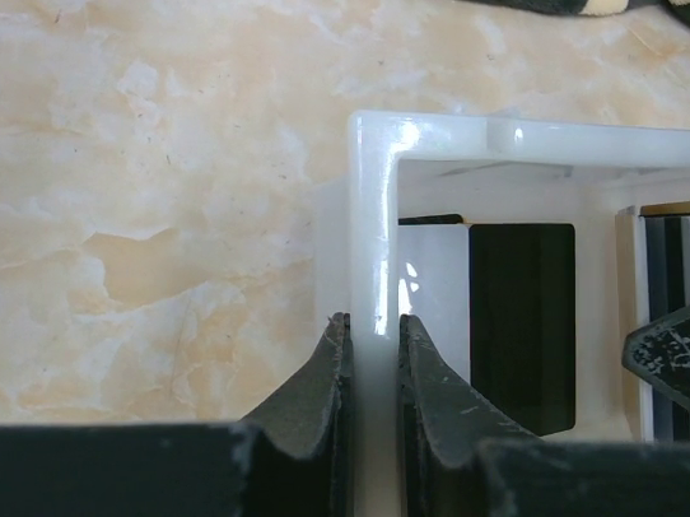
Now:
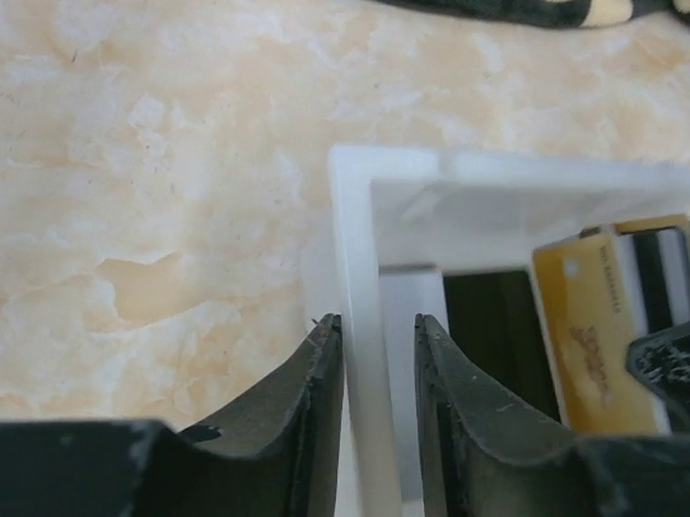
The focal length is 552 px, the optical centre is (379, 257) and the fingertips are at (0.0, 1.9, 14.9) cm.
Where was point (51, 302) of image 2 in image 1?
[31, 280]
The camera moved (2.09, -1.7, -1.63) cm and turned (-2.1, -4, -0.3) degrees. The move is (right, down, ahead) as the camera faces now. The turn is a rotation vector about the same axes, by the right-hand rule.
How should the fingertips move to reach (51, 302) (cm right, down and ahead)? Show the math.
Same point in image 1: (31, 280)
Lens distortion: small
Corrected for the turn = (31, 280) rotated by (2.1, 4, 0.3) degrees = (83, 258)
Shift in y = 258 - 302 = -44 px
Pixels from centre = 258 - 257 = 1 px
Depth = (focal length * move down - pixels from centre * move ahead) / shift = (552 * (-1.7) - 1 * (-1.63)) / (-44) = (-938.4 - (-1.63)) / (-44) = -936.77 / (-44) = 21.3 cm
Right of the camera: about -12.8 cm
Down from the camera: about 1.8 cm
From the fingertips = (right, down, depth) - fingertips = (-12.8, 1.8, 21.3) - (0.0, 1.9, 14.9) = (-12.8, -0.1, 6.4) cm
Between the fingers? no
